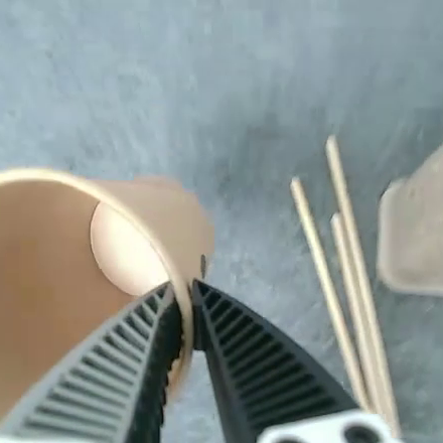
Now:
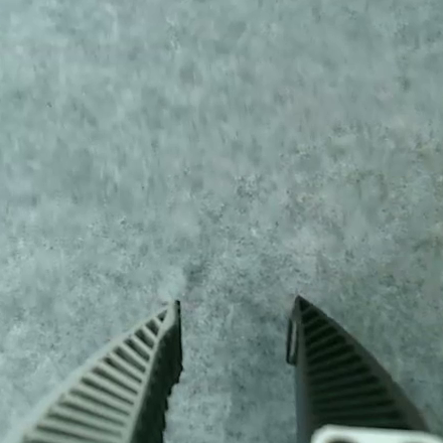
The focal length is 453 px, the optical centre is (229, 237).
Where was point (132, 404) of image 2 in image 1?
on the gripper
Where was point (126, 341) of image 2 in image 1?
on the gripper
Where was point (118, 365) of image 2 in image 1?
on the gripper
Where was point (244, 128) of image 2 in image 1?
hidden
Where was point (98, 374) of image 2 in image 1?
on the gripper
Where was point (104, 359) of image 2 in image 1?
on the gripper
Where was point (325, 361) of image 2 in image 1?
on the gripper
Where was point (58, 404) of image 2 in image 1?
on the gripper
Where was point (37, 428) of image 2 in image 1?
on the gripper
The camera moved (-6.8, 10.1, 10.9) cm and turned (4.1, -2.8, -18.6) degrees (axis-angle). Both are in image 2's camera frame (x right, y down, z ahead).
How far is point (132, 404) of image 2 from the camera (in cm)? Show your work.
Same point in image 1: it moves with the camera, so can't triangulate
Depth by eye ≈ 8.7 cm
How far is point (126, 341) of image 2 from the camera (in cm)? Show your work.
Same point in image 1: it moves with the camera, so can't triangulate
Depth by eye ≈ 10.7 cm
